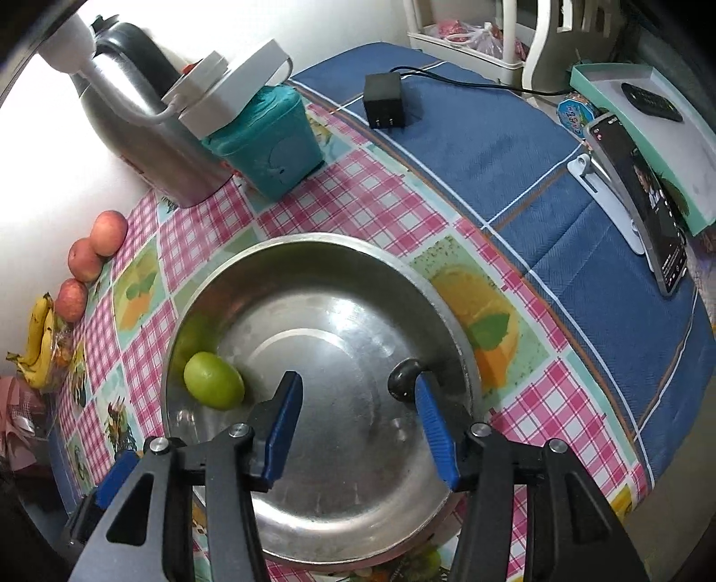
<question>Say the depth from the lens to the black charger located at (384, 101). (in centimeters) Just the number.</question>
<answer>20.4</answer>
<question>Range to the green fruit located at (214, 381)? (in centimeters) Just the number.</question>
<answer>17.0</answer>
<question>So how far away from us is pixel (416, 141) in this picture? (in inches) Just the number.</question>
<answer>8.8</answer>
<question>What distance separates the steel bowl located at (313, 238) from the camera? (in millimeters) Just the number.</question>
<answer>179</answer>
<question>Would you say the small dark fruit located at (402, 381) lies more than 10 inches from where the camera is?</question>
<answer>No.</answer>
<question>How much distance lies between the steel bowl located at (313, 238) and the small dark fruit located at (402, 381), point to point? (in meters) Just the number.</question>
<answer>0.108</answer>
